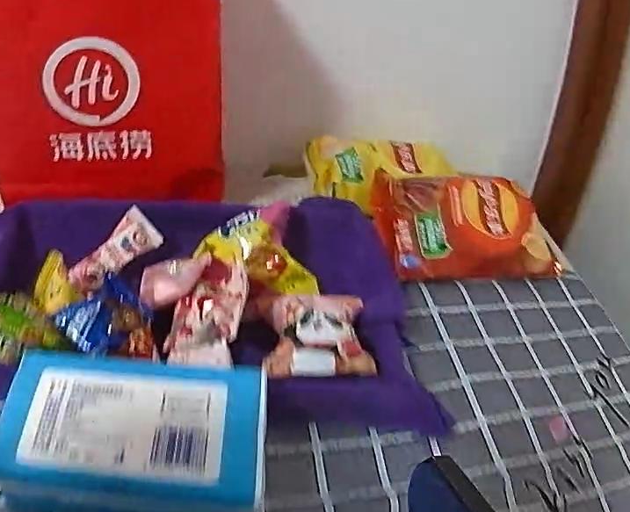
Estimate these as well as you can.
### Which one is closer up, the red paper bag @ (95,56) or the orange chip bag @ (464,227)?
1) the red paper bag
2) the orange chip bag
1

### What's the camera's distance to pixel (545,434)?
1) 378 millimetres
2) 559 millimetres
1

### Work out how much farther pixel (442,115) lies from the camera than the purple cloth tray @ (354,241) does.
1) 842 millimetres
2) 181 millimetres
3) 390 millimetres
2

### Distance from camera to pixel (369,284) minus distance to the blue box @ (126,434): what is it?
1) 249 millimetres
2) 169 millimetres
2

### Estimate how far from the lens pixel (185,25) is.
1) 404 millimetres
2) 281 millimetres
1

